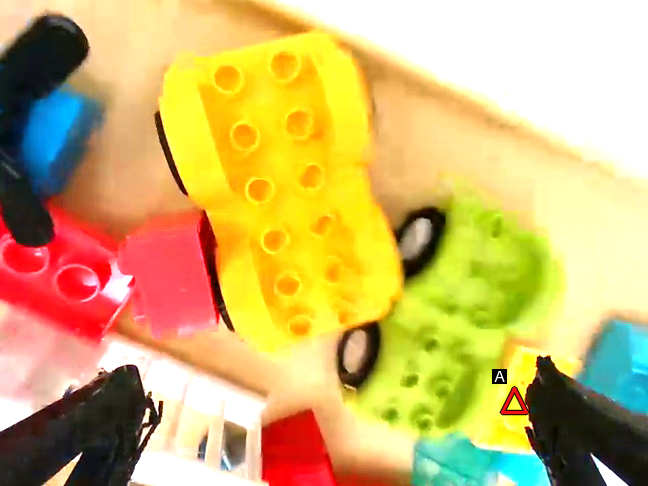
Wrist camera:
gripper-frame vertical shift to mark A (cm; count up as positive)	-6.4
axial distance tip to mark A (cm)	5.6
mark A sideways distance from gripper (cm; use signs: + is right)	+8.0
